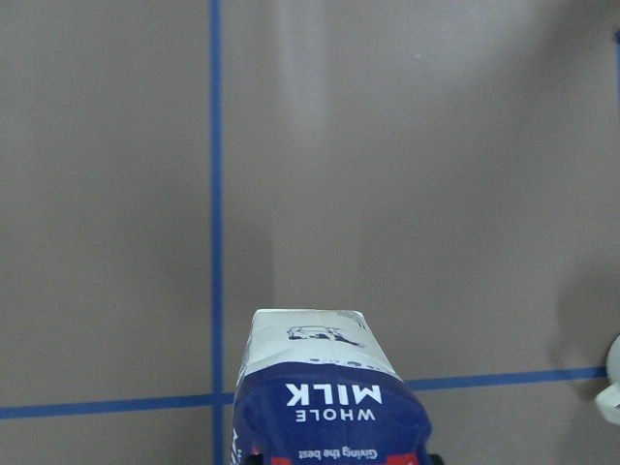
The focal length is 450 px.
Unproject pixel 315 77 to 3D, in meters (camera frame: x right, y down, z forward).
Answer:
(0.005, -0.152, 0.436)

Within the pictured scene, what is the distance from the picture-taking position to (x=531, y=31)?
461mm

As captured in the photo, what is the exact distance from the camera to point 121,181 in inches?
16.43

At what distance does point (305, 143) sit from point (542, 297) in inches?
10.89

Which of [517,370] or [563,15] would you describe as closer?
[517,370]

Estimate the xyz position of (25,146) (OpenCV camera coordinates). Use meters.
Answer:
(-0.262, -0.081, 0.413)

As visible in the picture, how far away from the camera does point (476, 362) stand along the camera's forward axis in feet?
1.405

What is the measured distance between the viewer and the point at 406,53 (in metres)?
0.449

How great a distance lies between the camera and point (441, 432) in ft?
1.378

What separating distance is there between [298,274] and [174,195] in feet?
0.450

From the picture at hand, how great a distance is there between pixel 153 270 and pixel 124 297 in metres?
0.035

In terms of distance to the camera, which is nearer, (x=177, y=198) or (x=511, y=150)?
(x=177, y=198)

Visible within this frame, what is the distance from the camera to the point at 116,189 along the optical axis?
41.7cm

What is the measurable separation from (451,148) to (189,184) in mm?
257

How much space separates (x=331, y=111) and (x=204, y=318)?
0.755ft

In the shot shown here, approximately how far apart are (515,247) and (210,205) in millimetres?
299

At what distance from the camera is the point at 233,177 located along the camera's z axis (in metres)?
0.425

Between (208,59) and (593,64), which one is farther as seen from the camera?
(593,64)

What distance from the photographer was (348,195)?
0.433 m

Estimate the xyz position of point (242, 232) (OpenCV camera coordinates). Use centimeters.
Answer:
(-6.4, -0.3, 42.3)

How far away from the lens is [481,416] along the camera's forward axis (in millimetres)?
424
